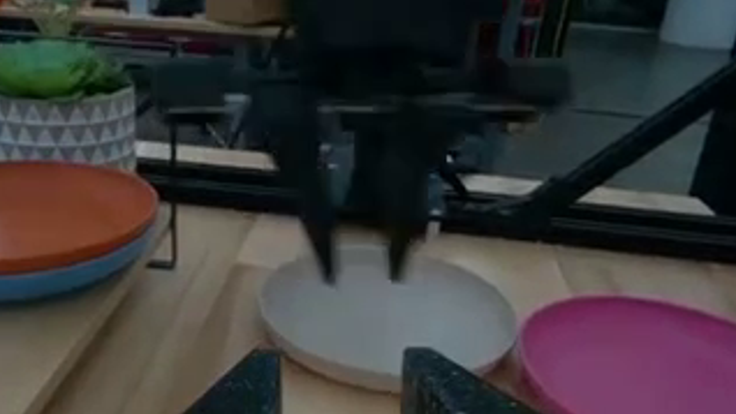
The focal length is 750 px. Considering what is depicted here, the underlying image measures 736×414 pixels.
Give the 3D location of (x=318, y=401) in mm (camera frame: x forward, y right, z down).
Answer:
(452, -31, 119)

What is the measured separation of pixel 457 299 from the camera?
23.52 inches

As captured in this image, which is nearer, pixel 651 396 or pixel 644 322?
pixel 651 396

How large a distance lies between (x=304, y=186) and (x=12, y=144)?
0.368 m

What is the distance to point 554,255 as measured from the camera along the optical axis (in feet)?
2.329

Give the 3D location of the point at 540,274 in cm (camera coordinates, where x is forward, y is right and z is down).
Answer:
(66.7, 14.7, 5.9)

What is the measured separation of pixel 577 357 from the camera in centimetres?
52.8

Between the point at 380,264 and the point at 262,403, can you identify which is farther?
the point at 380,264

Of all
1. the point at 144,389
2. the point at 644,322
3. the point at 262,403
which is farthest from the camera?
the point at 644,322

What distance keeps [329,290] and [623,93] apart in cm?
389.4

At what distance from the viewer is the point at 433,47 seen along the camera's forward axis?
316 mm

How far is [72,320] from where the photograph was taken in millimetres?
428

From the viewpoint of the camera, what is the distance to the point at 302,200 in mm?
329

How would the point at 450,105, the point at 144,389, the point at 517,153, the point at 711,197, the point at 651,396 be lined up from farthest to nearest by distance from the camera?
the point at 517,153 > the point at 711,197 > the point at 651,396 > the point at 144,389 > the point at 450,105

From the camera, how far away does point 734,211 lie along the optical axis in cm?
79.7

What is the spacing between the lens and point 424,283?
0.617 meters

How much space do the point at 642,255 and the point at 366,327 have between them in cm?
32.1

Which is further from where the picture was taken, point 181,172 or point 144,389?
point 181,172

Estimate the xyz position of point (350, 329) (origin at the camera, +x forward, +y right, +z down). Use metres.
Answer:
(0.536, -0.014, 0.088)

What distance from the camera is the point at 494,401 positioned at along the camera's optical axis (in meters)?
0.087

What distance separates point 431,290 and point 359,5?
1.110ft

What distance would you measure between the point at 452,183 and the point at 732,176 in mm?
288

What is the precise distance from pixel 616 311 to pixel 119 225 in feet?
1.218
